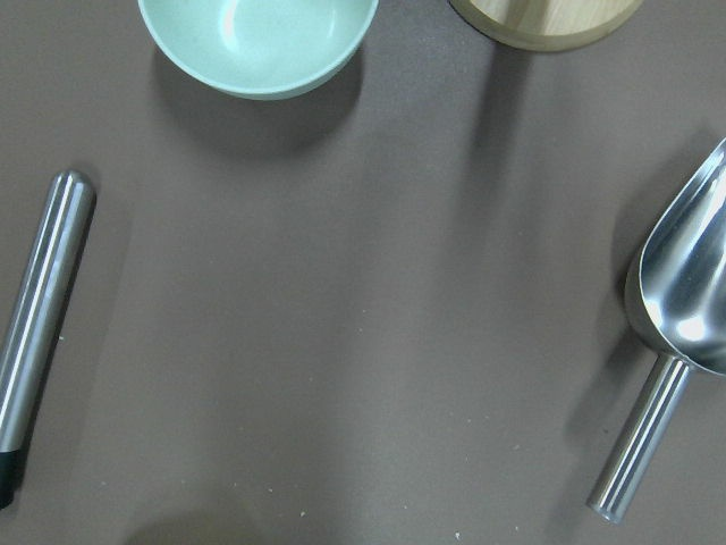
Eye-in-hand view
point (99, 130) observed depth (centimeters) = 34
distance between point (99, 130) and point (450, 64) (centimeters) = 23
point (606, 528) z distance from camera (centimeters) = 32
